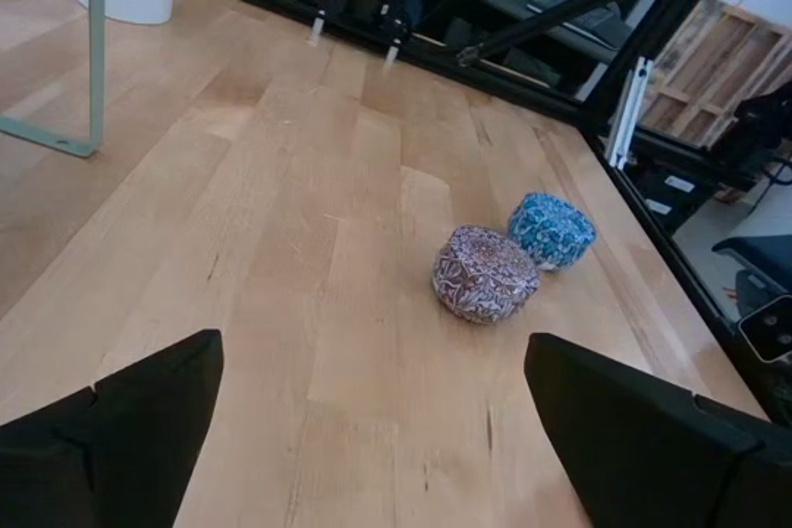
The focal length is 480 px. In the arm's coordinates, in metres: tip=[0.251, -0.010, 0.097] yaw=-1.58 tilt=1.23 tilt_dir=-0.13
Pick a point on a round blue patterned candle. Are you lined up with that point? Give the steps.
Round blue patterned candle: at (550, 228)
Spot straight below the gripper: below the image
Offset right in the image ≈ 0.195 m
Offset up in the image ≈ 0.229 m
Image right, in the arm's axes = (cos(yaw), sin(yaw)) = (cos(-1.58), sin(-1.58)) = (-0.009, -1.000)
Image up, in the arm's axes = (-sin(yaw), cos(yaw)) = (1.000, -0.009)
Move = offset right · image right + offset up · image up = 0.195 · (-0.009, -1.000) + 0.229 · (1.000, -0.009) = (0.227, -0.197) m
Target = tip + move = (0.251, -0.010) + (0.227, -0.197) = (0.478, -0.207) m
Distance to move = √(0.227² + (-0.197)²) = 0.301 m
Lined up (within 0.02 m)? 0.301 ≥ 0.02, so no
